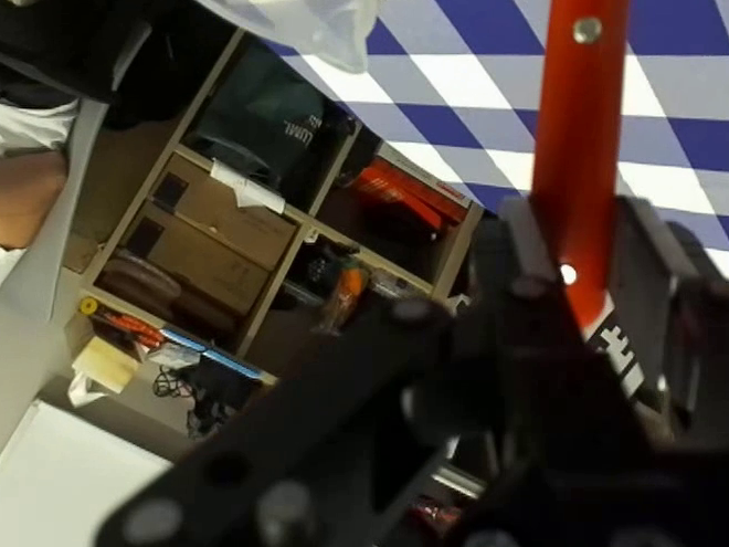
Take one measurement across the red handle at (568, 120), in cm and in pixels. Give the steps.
Real size ≈ 1.5 cm
Edges: (539, 118), (619, 124)
Size in the image = √((619 − 539)² + (124 − 118)²) = 80 px
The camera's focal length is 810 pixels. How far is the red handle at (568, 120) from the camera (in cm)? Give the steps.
Distance = focal length × real size / size in the image = 810 × 1.5 / 80 = 15.2 cm
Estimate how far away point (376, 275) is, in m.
2.008
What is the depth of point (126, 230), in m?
1.927
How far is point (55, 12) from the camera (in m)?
1.230
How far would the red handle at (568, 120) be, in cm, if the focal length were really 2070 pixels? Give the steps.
Distance = focal length × real size / size in the image = 2070 × 1.5 / 80 = 38.8 cm
